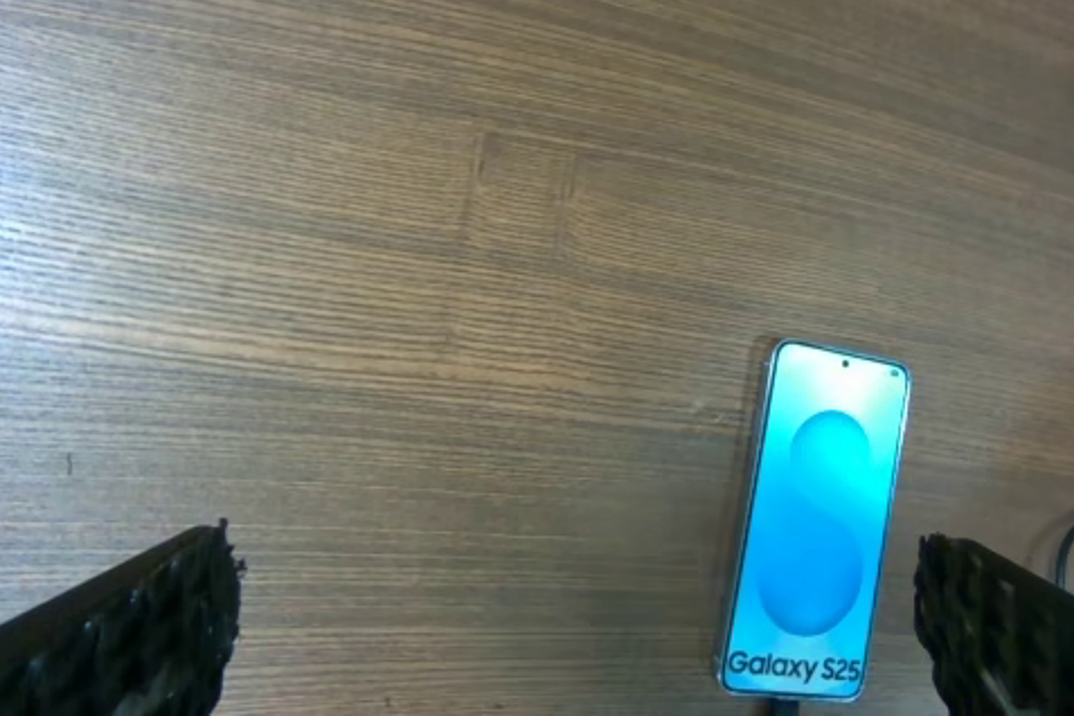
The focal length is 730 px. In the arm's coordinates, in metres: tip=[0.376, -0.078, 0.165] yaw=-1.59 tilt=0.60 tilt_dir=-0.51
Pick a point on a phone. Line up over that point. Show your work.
Phone: at (838, 390)
Spot straight below the gripper: (435, 433)
Gap right in the image ≈ 0.168 m
Gap up in the image ≈ 0.016 m
Image right, in the arm's axes = (cos(yaw), sin(yaw)) = (cos(-1.59), sin(-1.59)) = (-0.019, -1.000)
Image up, in the arm's axes = (-sin(yaw), cos(yaw)) = (1.000, -0.019)
Move = gap right * image right + gap up * image up = 0.168 * (-0.019, -1.000) + 0.016 * (1.000, -0.019) = (0.013, -0.168) m
Target = tip + move = (0.376, -0.078) + (0.013, -0.168) = (0.389, -0.246) m
Length of the move = sqrt(0.013^2 + (-0.168)^2) = 0.169 m
Already lined up (within 0.02 m)? 0.169 >= 0.02, so no
